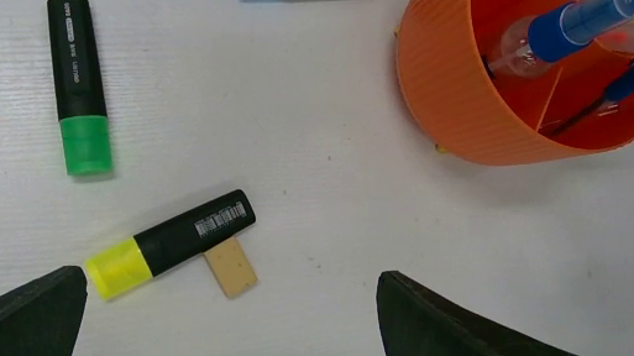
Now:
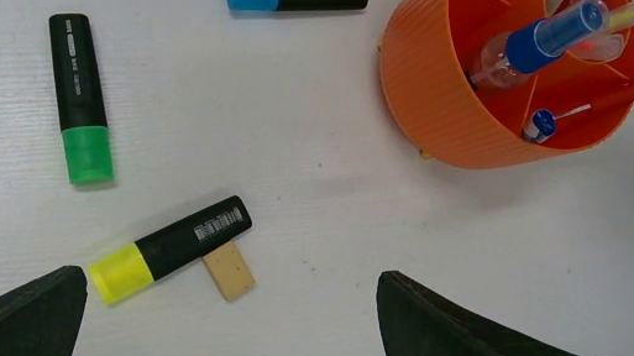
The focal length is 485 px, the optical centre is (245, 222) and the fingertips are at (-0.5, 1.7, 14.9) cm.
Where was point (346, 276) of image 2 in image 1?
[353, 274]
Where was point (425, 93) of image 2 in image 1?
[441, 82]
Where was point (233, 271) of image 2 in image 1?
[235, 267]
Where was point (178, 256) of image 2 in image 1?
[178, 252]
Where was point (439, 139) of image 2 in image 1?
[454, 131]
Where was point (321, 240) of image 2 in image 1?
[328, 236]
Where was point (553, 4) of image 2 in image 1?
out of view
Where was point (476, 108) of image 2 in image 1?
[492, 98]
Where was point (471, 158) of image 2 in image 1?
[486, 153]
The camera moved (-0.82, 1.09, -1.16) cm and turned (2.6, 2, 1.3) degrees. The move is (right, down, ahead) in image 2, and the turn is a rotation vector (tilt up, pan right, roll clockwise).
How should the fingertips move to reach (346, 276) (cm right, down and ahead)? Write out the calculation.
Match in image 1: (353, 274)
Lens distortion: small
Corrected for the turn = (353, 274) rotated by (-2.6, -2, -1.3) degrees = (337, 294)
Shift in y = 294 - 276 = 18 px
Pixels from centre = 294 - 222 = 72 px
Depth = (focal length × move down - pixels from centre × move ahead) / shift = (485 × 1.09 - 72 × (-1.16)) / 18 = (528.65 - (-83.52)) / 18 = 612.17 / 18 = 34.0 cm
Right of the camera = (x - centre x) × depth / focal length = (346 - 245) × 34.0 / 485 = 7.1 cm
Down from the camera = (y - centre y) × depth / focal length = (276 - 222) × 34.0 / 485 = 3.8 cm
Offset = (right, down, depth) - fingertips = (7.1, 3.8, 34.0) - (-0.5, 1.7, 14.9) = (7.6, 2.1, 19.1) cm
If I closed now, would that point be between the fingertips? no
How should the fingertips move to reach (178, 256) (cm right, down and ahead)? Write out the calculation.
Match in image 1: (178, 252)
Lens distortion: small
Corrected for the turn = (178, 252) rotated by (-2.6, -2, -1.3) degrees = (161, 276)
Shift in y = 276 - 256 = 20 px
Pixels from centre = 276 - 222 = 54 px
Depth = (focal length × move down - pixels from centre × move ahead) / shift = (485 × 1.09 - 54 × (-1.16)) / 20 = (528.65 - (-62.64)) / 20 = 591.29 / 20 = 29.6 cm
Right of the camera = (x - centre x) × depth / focal length = (178 - 245) × 29.6 / 485 = -4.1 cm
Down from the camera = (y - centre y) × depth / focal length = (256 - 222) × 29.6 / 485 = 2.1 cm
Offset = (right, down, depth) - fingertips = (-4.1, 2.1, 29.6) - (-0.5, 1.7, 14.9) = (-3.6, 0.4, 14.7) cm
If I closed now, would that point be between the fingertips? no
